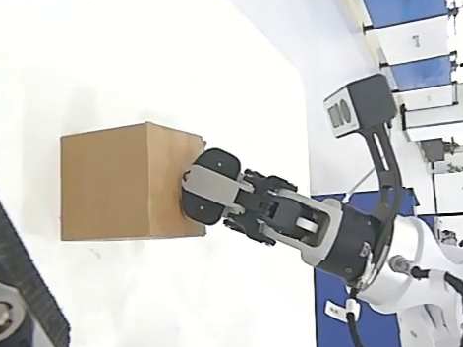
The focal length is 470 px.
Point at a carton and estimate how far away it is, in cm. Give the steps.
Location: (117, 185)
Opposite edges: (60, 182), (180, 180)
Size in the image = √((180 - 60)² + (182 - 180)²) = 120 px
True size ≈ 9.0 cm
Depth = focal length × true size / size in the image = 470 × 9.0 / 120 = 35.2 cm
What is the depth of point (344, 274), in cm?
35.2
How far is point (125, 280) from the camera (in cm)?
41.2
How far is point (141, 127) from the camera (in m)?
0.330
